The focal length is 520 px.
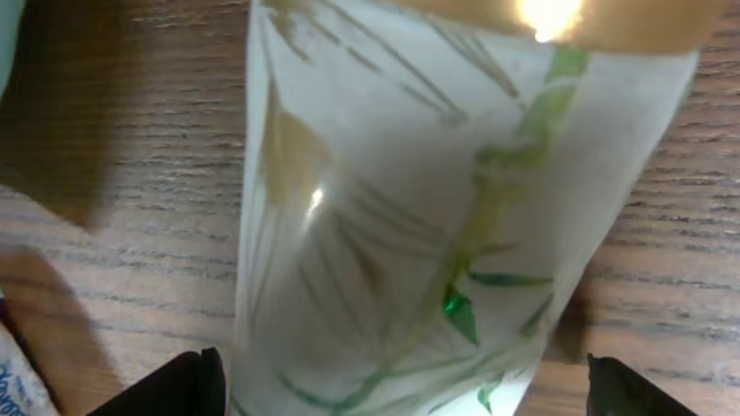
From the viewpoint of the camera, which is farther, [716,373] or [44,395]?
[44,395]

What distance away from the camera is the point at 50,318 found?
15.4 cm

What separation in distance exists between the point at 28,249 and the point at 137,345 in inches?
1.54

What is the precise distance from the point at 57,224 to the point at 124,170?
3.1cm

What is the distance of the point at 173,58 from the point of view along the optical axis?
10.5cm

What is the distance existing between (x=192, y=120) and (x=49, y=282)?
7.5cm

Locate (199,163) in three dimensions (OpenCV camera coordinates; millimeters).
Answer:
(-36, -10, 114)

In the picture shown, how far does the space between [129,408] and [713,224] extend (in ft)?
0.309

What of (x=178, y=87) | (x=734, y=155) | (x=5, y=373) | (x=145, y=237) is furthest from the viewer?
(x=5, y=373)

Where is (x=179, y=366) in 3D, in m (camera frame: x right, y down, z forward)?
(-0.031, 0.026, 0.088)

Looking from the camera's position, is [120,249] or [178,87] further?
[120,249]

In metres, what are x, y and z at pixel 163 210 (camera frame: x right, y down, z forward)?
(-0.047, 0.000, 0.123)

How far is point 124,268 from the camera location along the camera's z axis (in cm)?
13.5

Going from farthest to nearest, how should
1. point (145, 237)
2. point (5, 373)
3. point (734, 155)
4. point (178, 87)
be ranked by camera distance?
point (5, 373)
point (145, 237)
point (178, 87)
point (734, 155)

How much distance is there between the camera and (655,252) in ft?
0.294

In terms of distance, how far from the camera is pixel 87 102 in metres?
0.116

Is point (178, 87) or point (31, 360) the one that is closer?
point (178, 87)

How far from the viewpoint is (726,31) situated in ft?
0.238

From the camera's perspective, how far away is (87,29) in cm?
10.8

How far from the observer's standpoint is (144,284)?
0.135 meters

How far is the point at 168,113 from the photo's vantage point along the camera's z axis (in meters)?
0.111

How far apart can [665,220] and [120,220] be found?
11.8cm

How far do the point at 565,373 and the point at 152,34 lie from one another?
0.107 meters
